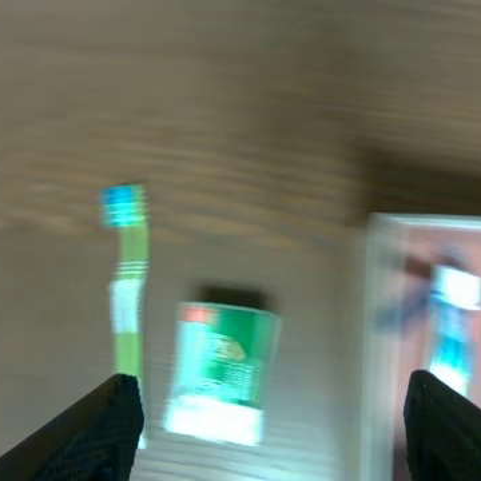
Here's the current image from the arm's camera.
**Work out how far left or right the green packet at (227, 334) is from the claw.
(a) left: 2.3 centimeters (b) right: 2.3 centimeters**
a

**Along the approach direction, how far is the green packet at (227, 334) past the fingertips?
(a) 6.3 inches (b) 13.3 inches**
a

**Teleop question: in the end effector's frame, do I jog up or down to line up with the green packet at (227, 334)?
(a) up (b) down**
b

